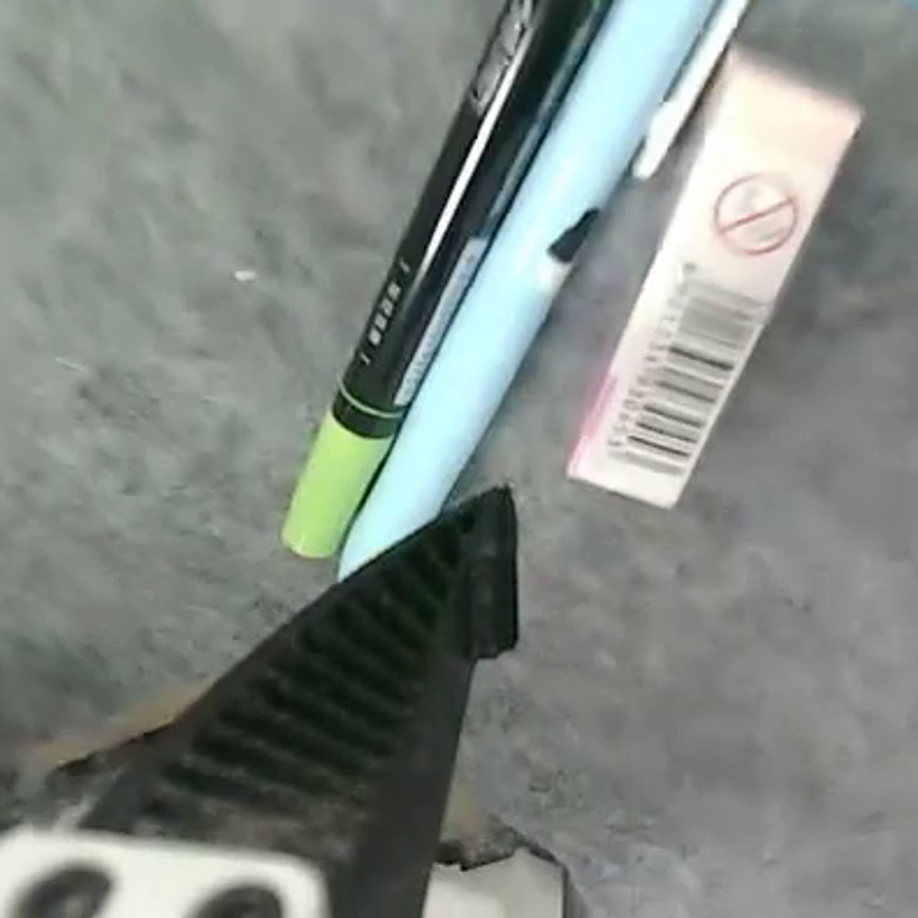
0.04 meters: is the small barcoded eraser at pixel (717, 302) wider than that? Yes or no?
No.
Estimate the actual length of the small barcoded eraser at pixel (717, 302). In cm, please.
About 5.8 centimeters.
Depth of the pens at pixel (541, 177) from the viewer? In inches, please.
About 5.1 inches.
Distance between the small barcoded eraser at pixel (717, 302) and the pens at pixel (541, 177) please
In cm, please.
About 2.7 centimeters.
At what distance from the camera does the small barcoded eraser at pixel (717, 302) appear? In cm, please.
About 12.8 centimeters.
